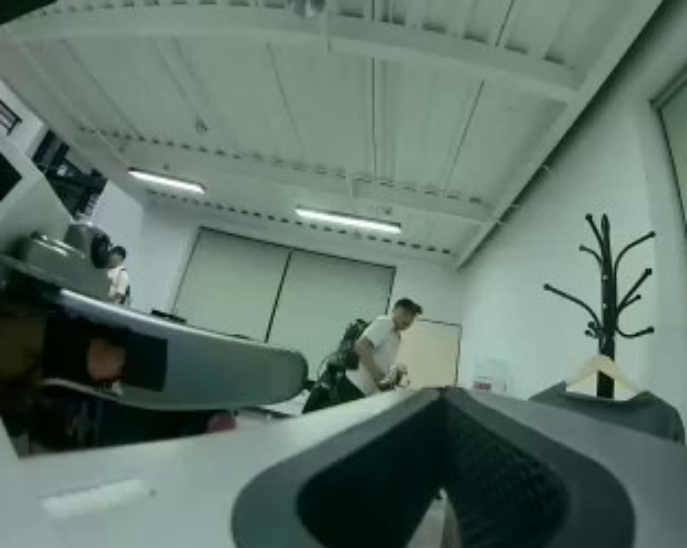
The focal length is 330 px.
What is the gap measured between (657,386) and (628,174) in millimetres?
979

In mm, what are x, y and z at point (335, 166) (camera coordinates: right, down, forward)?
(-112, -1100, 3383)

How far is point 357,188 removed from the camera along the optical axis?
354.4 centimetres

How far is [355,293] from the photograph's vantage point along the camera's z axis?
5.380 metres

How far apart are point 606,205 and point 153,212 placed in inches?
272.82

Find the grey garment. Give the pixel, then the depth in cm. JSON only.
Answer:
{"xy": [637, 414], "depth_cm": 61.0}

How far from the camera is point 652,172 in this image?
973 mm

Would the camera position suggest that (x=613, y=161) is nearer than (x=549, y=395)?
No

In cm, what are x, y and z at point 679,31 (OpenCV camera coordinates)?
(131.7, -101.2, 66.8)

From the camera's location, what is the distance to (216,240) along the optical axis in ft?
19.354

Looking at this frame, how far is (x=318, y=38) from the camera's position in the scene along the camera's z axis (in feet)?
5.361

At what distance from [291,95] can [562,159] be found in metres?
2.162

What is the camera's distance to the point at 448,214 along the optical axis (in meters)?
3.361

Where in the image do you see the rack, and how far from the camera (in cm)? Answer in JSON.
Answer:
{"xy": [608, 278], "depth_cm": 81.8}

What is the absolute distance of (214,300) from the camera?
5650 millimetres

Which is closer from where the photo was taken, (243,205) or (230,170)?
(230,170)

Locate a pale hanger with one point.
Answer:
(604, 375)

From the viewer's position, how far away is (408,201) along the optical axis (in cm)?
343.3

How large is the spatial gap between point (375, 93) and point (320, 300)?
12.114ft

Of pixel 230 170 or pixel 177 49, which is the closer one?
pixel 177 49
